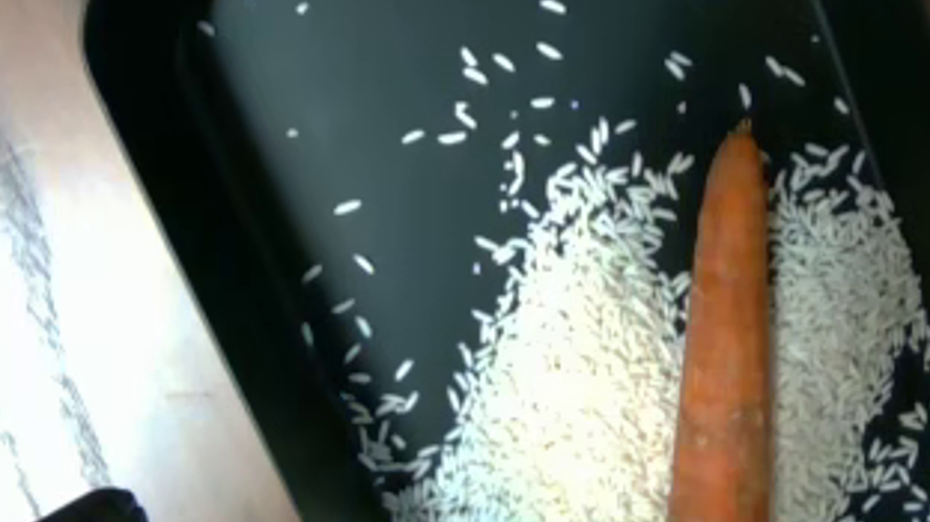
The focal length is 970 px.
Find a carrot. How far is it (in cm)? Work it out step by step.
Pixel: (719, 466)
Edge pixels: (685, 363), (766, 369)
Span in pixels = √((766 - 685)² + (369 - 363)²) = 81 px
Physical span ≈ 2.1 cm
Distance = focal length × physical span / span in pixels = 970 × 2.1 / 81 = 25.1 cm
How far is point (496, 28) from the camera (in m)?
0.260
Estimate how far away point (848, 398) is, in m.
0.285
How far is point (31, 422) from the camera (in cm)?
25.9
